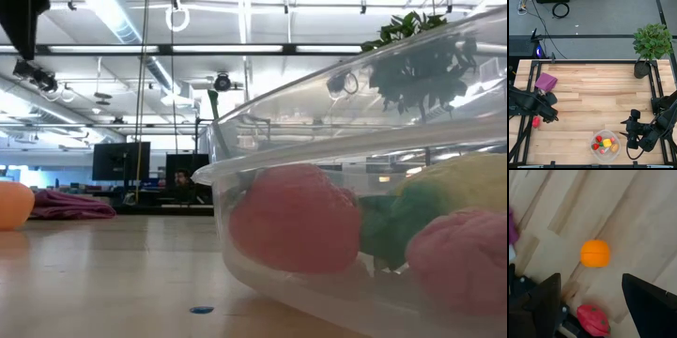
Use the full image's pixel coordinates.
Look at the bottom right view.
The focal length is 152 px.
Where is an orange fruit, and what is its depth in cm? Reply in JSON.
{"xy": [594, 253], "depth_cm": 25.0}
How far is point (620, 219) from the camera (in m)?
0.279
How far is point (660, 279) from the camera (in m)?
0.281
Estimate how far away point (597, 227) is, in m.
0.290
